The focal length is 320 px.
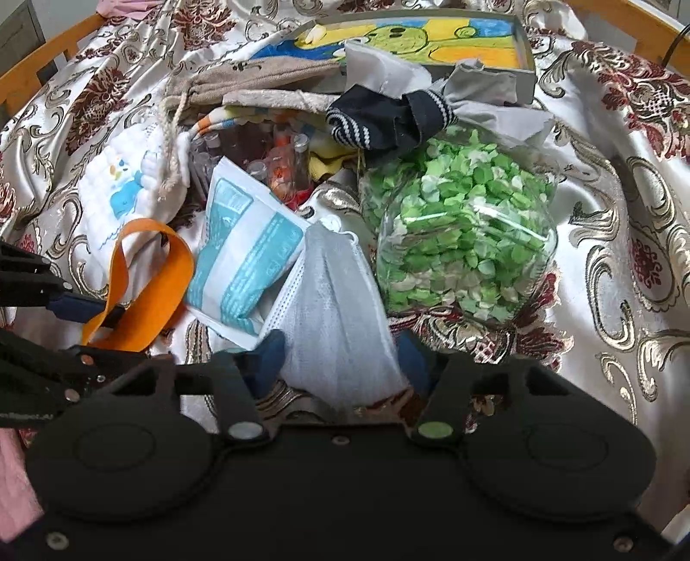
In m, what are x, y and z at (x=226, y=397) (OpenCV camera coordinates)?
(-0.030, 0.031, 0.068)

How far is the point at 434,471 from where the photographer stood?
0.04 metres

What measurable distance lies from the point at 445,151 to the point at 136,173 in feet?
0.81

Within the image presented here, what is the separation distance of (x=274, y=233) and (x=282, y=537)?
6.86 inches

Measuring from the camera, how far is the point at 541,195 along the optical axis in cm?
17.2

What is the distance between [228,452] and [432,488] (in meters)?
0.04

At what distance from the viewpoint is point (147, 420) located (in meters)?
0.05

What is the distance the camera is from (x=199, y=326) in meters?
0.19

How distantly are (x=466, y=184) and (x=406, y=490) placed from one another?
16.8cm

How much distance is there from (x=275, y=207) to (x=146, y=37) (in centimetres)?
62.9

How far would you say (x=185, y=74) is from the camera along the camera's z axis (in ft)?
1.48

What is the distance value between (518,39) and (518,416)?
21.26 inches

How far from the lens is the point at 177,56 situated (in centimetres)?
44.4

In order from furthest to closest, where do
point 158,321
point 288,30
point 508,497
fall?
point 288,30, point 158,321, point 508,497

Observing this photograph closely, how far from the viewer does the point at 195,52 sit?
454mm

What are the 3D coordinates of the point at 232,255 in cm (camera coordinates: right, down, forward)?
(-7.3, -0.9, 18.7)

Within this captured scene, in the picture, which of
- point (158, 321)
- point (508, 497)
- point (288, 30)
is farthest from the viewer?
point (288, 30)

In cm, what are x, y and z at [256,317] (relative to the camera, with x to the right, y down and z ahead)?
(-5.7, 2.9, 18.6)

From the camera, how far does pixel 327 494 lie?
0.134 ft

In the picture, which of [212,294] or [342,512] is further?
[212,294]

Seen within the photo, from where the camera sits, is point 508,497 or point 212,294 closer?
point 508,497

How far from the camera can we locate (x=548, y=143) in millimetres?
229

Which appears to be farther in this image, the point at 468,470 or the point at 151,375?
the point at 151,375
